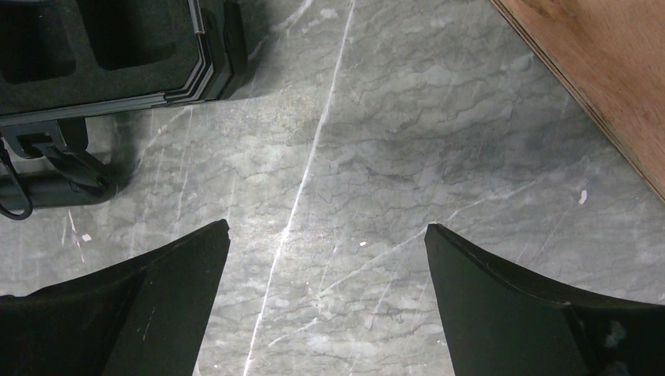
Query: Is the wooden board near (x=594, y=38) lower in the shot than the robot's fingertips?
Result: no
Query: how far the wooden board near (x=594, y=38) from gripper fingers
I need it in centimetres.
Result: 15.5 cm
